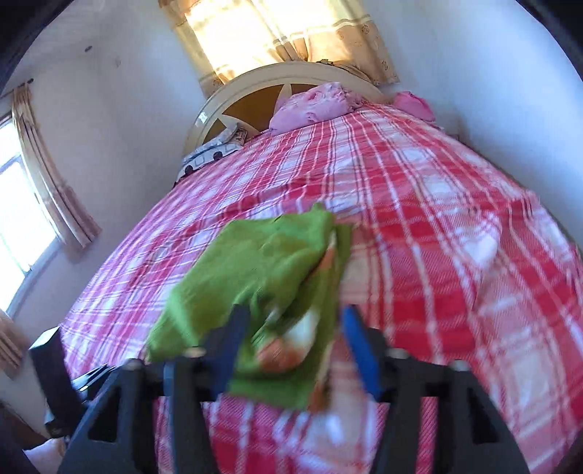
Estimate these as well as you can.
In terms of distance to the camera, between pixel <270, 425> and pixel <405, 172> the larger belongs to pixel <405, 172>.
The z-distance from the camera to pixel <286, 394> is 0.155m.
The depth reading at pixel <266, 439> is 0.133m.
